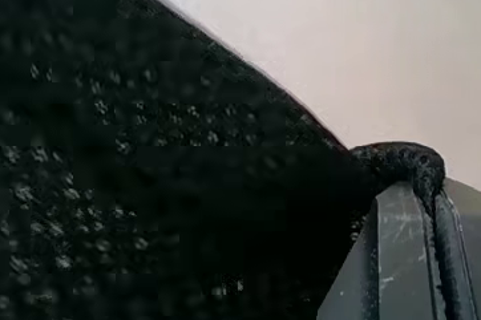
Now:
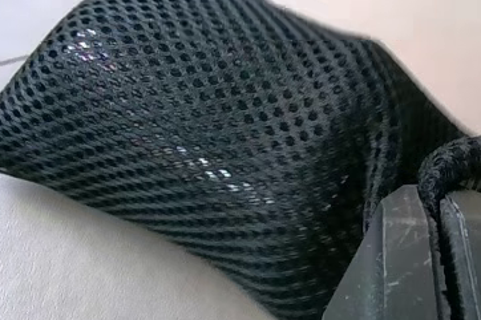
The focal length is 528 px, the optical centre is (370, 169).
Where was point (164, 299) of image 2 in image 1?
out of view
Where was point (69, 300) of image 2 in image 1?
out of view
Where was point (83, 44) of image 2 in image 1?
out of view
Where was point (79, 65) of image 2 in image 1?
out of view
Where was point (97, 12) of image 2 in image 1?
out of view
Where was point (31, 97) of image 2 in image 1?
out of view
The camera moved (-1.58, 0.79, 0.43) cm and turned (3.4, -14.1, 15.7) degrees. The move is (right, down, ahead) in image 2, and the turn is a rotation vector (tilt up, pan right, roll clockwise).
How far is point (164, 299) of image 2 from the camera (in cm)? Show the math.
Match in image 1: out of view, so can't triangulate
Depth ≈ 14.8 cm
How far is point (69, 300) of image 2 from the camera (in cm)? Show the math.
Match in image 1: out of view, so can't triangulate
Depth ≈ 13.9 cm
